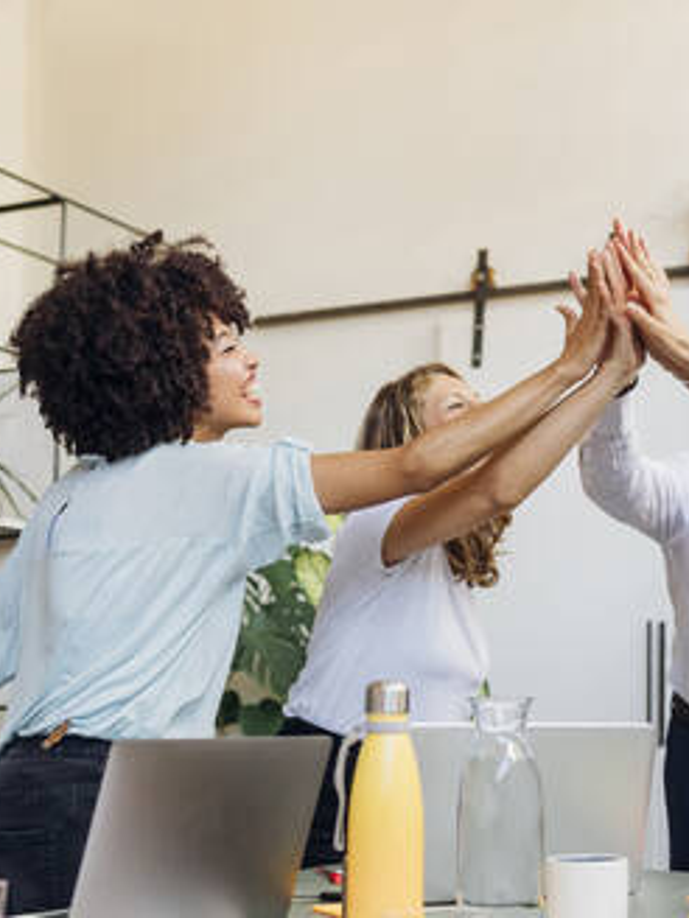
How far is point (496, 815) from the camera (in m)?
1.406
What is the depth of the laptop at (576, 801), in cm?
157.4
